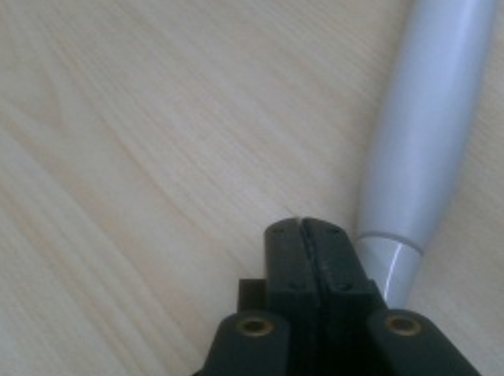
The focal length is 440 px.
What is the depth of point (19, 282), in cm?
12.0
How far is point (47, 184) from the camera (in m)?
0.131
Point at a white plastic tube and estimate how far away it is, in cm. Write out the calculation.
Location: (428, 134)
Edge pixels: (379, 125), (463, 149)
Apparent span = √((463 - 379)² + (149 - 125)²) = 87 px
Real span ≈ 2.4 cm
Depth = focal length · real span / apparent span = 440 · 2.4 / 87 = 12.1 cm
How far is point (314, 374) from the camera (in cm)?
7.6
